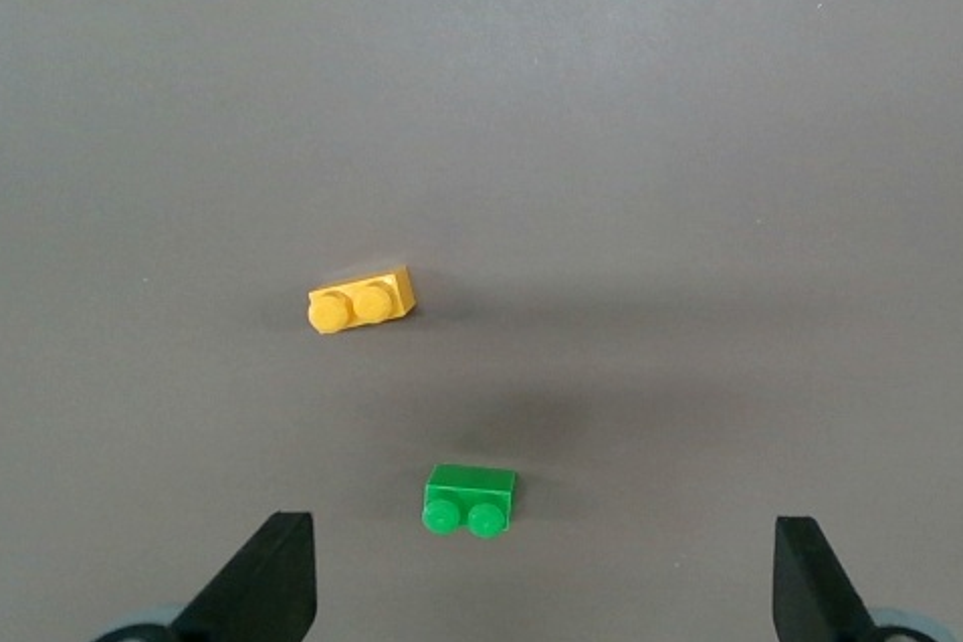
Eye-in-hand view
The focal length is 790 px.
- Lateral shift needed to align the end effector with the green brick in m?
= left by 0.080
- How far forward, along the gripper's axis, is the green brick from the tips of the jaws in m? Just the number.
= 0.387
